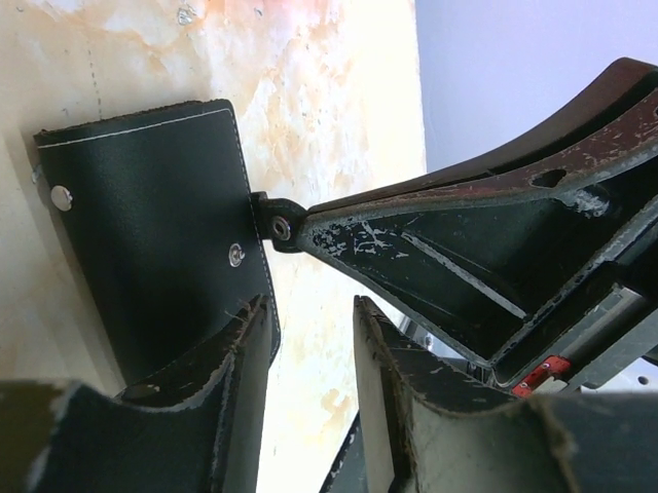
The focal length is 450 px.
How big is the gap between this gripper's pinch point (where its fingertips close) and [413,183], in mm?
54

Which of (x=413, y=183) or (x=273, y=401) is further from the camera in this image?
(x=273, y=401)

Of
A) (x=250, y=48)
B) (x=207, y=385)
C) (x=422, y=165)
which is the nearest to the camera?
(x=207, y=385)

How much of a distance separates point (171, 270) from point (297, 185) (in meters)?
0.13

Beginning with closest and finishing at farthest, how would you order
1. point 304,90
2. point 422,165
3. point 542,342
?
point 542,342 → point 304,90 → point 422,165

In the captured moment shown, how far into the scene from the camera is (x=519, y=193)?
5.04 inches

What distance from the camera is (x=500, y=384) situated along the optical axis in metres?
0.15

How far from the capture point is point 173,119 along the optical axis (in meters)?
0.13

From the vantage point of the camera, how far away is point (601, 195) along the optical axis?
0.414ft

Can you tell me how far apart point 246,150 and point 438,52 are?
49.9 centimetres

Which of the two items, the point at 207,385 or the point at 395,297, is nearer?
the point at 207,385

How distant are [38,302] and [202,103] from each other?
0.08 meters

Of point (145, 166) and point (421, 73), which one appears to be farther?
point (421, 73)

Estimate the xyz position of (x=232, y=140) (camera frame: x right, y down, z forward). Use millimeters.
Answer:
(-35, -38, 159)

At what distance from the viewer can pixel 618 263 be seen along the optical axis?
12.9 cm

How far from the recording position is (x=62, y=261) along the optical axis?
0.382 feet

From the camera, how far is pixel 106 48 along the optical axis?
13.0 centimetres

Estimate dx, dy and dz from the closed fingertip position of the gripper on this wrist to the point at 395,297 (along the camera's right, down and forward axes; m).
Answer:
(0.029, -0.002, 0.006)

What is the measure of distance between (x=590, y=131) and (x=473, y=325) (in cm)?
7.3

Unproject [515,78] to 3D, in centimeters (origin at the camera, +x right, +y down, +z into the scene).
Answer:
(24.4, -22.1, 58.9)

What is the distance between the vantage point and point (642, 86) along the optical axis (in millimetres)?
132

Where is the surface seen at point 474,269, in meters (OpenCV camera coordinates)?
(0.048, 0.008, 0.149)

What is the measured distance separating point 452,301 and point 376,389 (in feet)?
0.26

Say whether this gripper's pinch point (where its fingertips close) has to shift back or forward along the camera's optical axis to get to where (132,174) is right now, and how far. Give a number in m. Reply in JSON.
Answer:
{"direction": "back", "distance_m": 0.031}

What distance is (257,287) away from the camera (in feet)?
0.56

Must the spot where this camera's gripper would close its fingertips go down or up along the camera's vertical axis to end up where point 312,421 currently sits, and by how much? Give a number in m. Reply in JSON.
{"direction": "down", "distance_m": 0.085}

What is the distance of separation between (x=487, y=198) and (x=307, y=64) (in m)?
0.17
